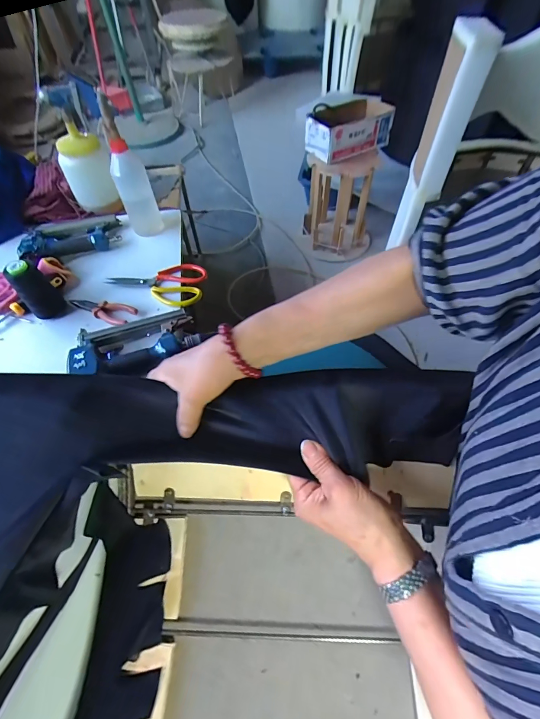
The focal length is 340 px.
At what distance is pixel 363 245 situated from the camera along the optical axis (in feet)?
4.532

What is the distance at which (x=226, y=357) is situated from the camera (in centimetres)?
30.7

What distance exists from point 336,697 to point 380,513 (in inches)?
8.62

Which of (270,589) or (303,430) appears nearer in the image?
(303,430)

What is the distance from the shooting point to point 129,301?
62.5cm

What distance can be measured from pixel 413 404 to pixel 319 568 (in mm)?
209

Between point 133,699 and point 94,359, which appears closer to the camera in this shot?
point 133,699

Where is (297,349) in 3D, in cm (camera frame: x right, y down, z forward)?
(2.8, -1.0, 34.4)

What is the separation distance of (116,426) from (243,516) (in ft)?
0.551

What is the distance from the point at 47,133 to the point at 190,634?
1.681m

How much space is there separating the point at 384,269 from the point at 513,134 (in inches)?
36.43

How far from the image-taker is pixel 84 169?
2.242 feet

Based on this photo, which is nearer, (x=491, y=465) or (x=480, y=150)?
(x=491, y=465)

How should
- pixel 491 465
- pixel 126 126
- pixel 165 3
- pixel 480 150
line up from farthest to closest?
pixel 126 126 → pixel 165 3 → pixel 480 150 → pixel 491 465

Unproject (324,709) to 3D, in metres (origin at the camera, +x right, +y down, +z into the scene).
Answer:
(0.054, 0.342, 0.334)

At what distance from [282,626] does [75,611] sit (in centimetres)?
25.6

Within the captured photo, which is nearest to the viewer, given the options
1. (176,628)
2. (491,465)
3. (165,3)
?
(491,465)

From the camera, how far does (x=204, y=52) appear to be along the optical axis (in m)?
1.116

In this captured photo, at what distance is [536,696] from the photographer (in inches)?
6.05

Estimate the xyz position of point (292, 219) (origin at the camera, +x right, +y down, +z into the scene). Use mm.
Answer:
(88, -550, 1336)

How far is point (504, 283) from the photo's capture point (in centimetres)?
22.0

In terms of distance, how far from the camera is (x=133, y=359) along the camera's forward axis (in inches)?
21.06

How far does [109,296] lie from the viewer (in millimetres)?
636
